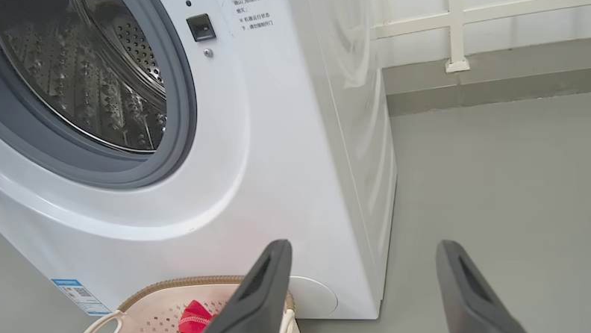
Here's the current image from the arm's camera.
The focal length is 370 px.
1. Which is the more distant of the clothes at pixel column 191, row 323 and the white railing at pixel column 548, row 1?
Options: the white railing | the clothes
the white railing
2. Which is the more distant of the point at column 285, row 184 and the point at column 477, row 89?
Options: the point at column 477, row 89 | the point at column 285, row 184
the point at column 477, row 89
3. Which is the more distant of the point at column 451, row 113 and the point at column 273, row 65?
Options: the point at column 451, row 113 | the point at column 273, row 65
the point at column 451, row 113
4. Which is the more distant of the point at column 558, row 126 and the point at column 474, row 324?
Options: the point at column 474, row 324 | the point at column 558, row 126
the point at column 558, row 126
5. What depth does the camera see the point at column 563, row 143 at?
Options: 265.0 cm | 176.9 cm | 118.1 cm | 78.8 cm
78.8 cm
